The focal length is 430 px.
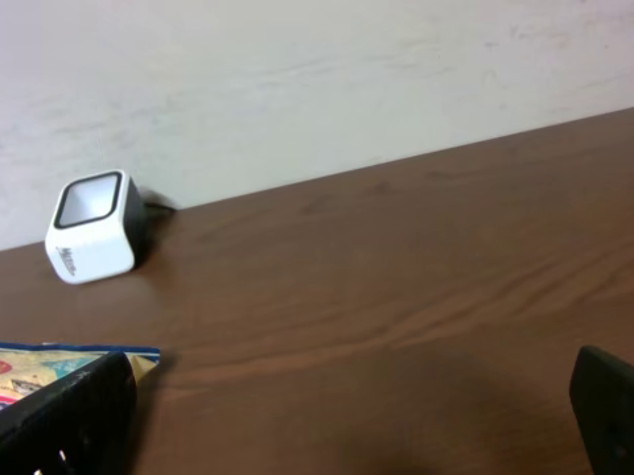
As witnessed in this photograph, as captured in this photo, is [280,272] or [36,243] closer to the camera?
[280,272]

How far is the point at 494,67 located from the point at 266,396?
1.522 ft

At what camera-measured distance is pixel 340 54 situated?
50.3 cm

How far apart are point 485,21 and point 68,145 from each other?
53.0cm

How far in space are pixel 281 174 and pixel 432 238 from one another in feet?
0.815

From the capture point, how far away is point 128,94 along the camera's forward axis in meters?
0.522

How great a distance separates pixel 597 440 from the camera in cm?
8.3

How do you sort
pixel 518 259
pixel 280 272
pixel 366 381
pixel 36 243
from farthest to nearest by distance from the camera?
pixel 36 243
pixel 280 272
pixel 518 259
pixel 366 381

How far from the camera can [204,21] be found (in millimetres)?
484

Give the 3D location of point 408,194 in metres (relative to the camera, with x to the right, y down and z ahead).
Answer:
(0.106, -0.049, 0.486)

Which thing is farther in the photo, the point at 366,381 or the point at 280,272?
the point at 280,272

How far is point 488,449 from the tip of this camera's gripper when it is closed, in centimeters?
17.7

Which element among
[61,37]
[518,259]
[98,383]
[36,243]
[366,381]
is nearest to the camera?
[98,383]

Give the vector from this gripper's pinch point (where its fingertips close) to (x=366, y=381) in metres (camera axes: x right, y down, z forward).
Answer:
(0.027, 0.062, 0.191)

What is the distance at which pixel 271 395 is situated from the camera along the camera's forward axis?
0.296 meters

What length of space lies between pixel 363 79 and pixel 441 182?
15.8 cm

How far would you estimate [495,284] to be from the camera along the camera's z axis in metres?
0.332

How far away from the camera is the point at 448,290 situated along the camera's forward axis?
338 mm

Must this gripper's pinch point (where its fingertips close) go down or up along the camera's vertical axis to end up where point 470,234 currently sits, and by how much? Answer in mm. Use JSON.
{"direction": "up", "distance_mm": 38}

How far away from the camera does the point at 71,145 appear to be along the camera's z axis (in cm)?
55.1

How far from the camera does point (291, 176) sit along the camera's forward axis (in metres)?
0.579

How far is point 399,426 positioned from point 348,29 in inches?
16.76

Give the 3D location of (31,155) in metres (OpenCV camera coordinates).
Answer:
(-0.355, -0.103, 0.556)

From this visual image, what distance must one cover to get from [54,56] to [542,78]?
58.2 centimetres

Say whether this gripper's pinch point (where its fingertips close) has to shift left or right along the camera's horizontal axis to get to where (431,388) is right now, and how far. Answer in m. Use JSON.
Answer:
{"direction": "right", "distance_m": 0.066}

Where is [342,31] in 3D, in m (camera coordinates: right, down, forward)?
(0.031, -0.238, 0.490)

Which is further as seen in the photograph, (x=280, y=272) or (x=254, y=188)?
(x=254, y=188)
